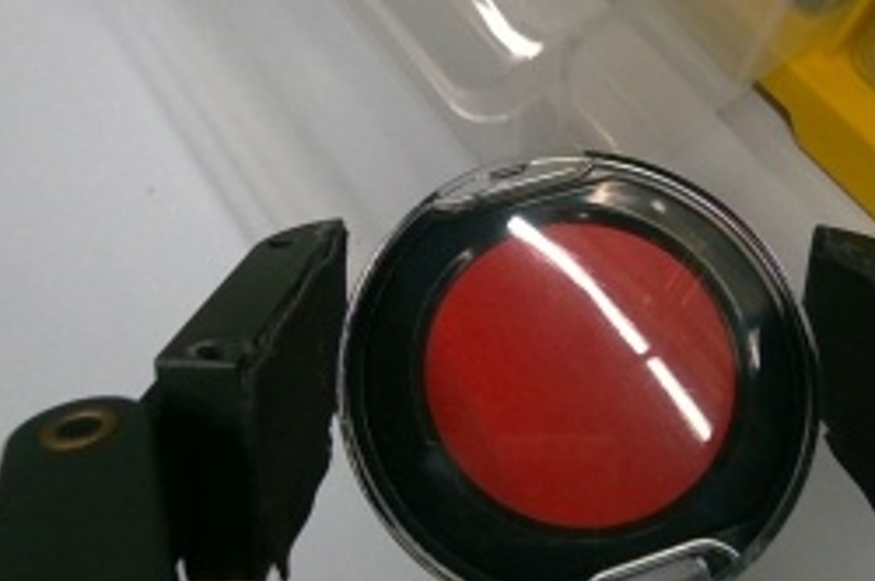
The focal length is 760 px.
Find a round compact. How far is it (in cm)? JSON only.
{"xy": [579, 351], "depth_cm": 8.7}
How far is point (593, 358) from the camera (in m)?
0.09
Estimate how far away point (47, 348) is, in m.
0.19
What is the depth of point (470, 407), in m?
0.09
